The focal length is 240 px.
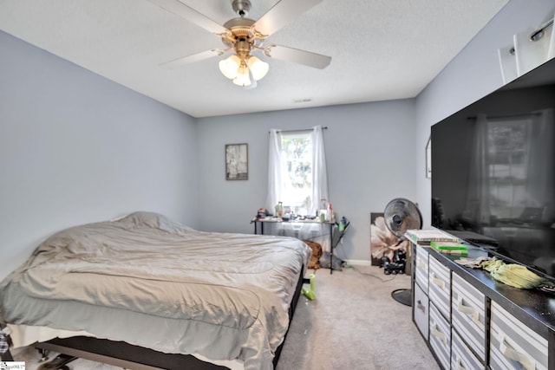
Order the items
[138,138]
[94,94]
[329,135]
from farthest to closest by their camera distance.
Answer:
1. [329,135]
2. [138,138]
3. [94,94]

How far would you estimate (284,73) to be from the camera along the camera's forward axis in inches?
99.6

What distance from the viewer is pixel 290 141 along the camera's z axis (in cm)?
387

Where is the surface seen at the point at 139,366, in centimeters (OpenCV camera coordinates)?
(-87, 115, 150)

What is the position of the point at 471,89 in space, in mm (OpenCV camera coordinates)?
(1613, -794, 1978)

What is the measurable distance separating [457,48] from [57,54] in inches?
140

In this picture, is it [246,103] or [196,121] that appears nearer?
[246,103]

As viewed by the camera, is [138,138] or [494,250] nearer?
[494,250]

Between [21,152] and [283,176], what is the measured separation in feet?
9.51

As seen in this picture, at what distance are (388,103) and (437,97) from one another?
880 mm

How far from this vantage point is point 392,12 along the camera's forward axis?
1623 millimetres

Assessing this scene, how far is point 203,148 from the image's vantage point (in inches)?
167

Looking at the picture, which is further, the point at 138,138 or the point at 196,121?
the point at 196,121

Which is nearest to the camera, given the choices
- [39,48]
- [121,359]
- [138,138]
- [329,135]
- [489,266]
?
[489,266]

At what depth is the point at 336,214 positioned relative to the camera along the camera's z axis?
3664 mm

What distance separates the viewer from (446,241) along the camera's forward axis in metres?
1.71

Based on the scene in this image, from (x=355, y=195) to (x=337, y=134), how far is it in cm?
97

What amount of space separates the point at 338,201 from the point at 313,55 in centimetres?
247

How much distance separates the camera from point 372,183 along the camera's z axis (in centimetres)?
355

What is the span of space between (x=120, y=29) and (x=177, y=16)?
0.49m

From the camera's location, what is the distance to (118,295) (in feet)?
4.91

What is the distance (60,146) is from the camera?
2.19 meters

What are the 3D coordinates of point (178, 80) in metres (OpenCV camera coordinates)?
(-1.12, -1.18, 2.67)
